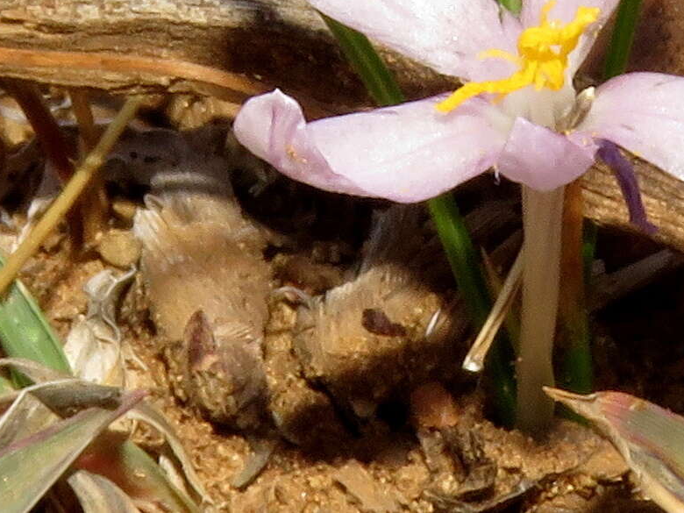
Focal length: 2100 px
Prompt: Depth-wise, the point at (606,279) or the pink flower: which comes first?
Response: the pink flower

Prompt: How far is the green grass blade near (441,220) from where the picture was taken? In inches, please. A rough figure will do.
Response: about 5 in

Prompt: Depth estimate for the point at (224,166), please. In inches, please. A rough figure will do.
Response: about 5 in

